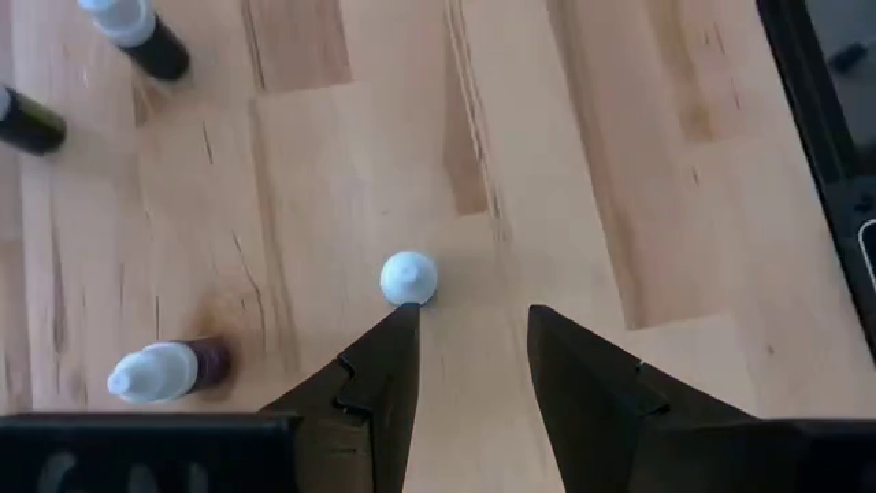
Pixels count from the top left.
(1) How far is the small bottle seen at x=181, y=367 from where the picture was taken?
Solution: 132 millimeters
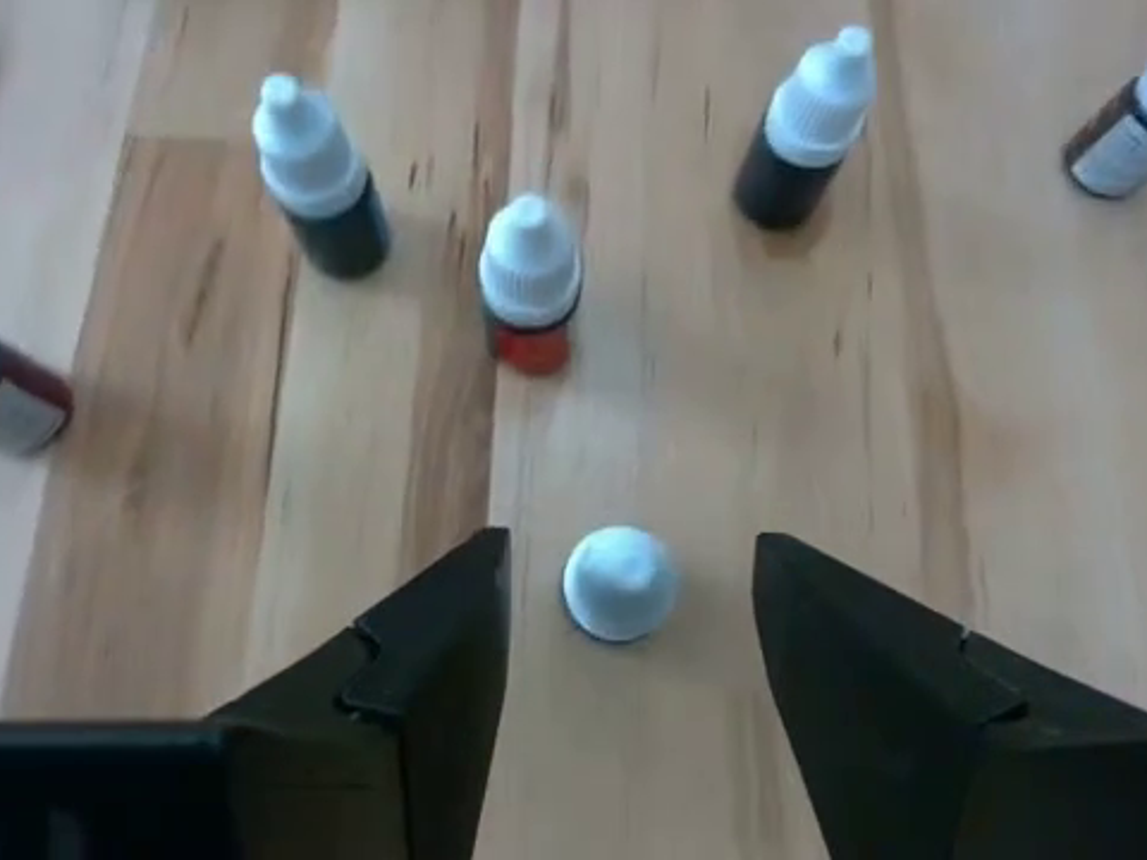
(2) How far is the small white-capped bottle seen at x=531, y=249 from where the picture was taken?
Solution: 124 millimeters
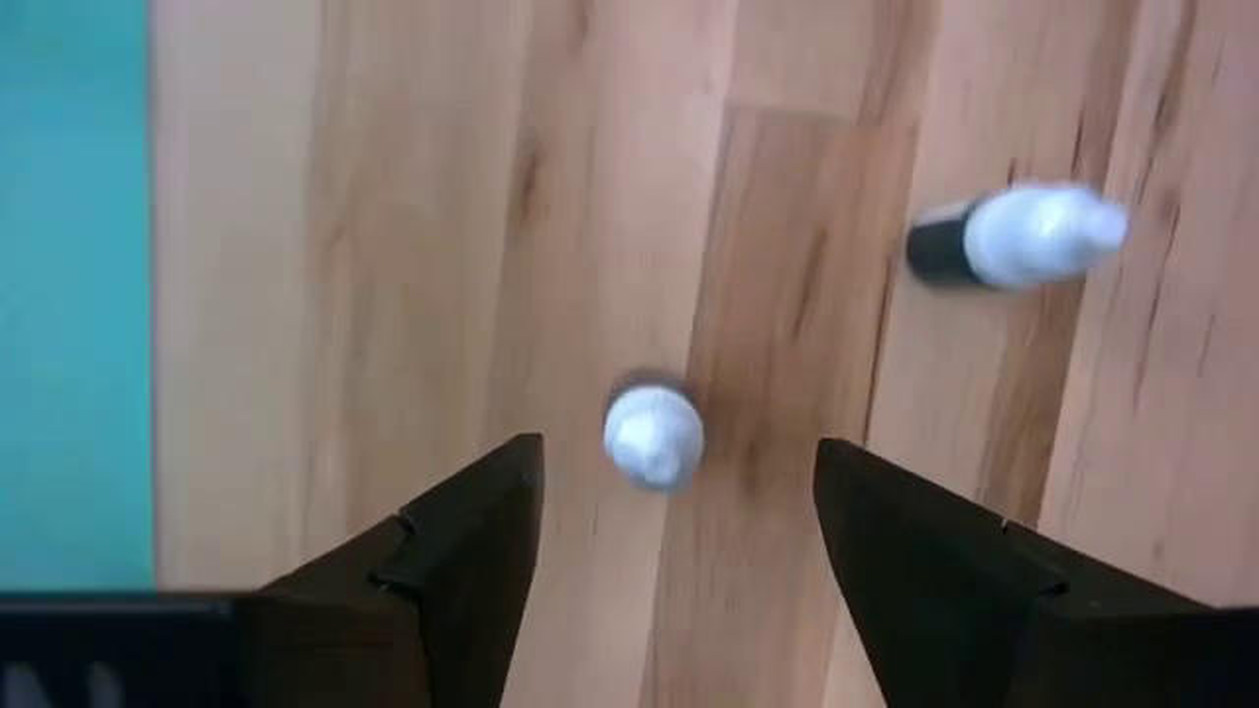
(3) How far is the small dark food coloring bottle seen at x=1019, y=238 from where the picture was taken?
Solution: 106 millimeters
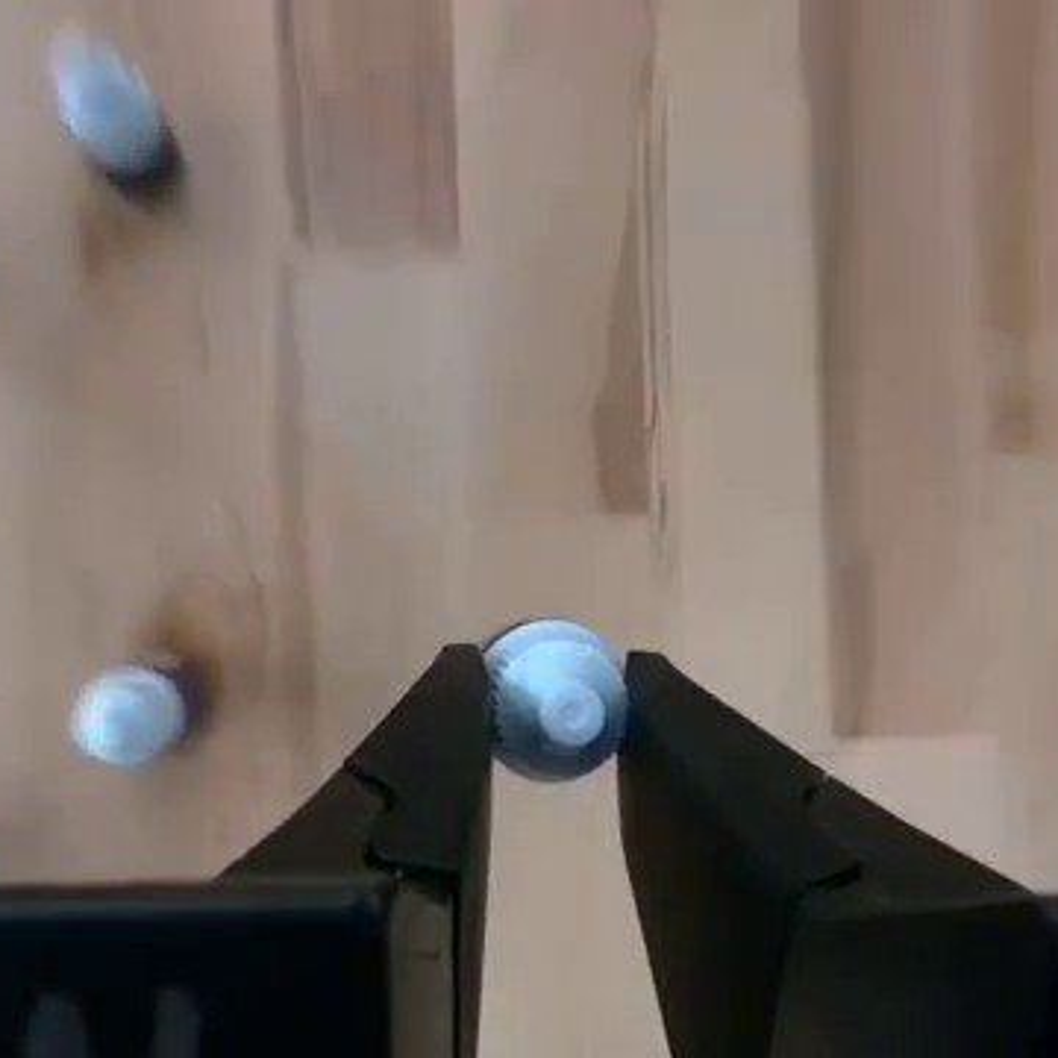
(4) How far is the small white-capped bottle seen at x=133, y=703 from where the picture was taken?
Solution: 179 millimeters
